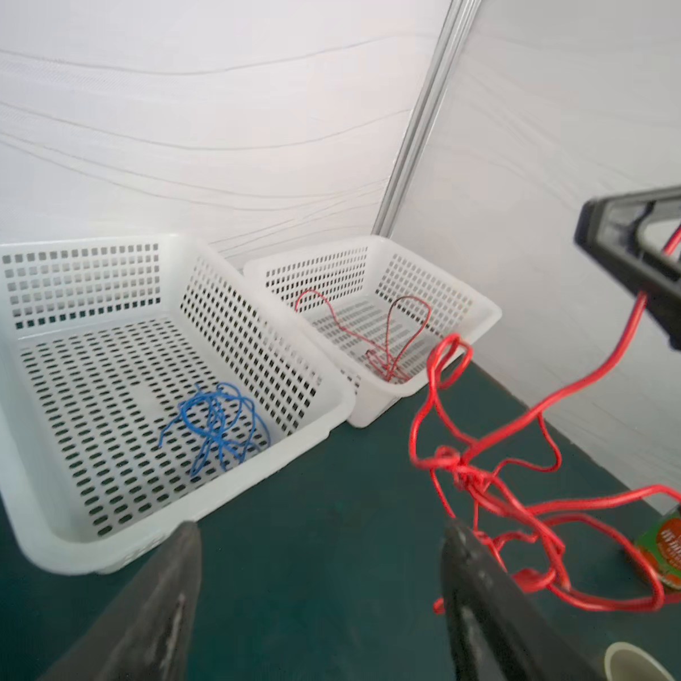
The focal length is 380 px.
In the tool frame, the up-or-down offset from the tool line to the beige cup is 26.2 centimetres down.
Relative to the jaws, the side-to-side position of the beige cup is 24.1 centimetres to the right.
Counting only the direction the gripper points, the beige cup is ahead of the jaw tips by 9.3 centimetres.
